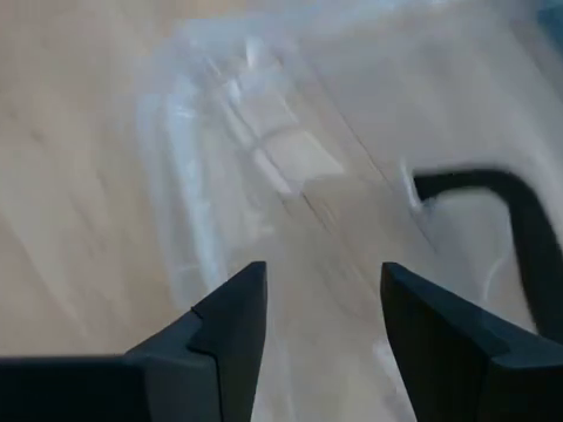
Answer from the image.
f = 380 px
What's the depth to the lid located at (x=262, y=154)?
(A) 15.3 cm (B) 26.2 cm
(A) 15.3 cm
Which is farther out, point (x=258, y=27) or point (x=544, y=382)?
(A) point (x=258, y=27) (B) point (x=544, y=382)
(A) point (x=258, y=27)
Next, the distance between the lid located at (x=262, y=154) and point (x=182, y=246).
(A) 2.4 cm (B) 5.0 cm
(B) 5.0 cm
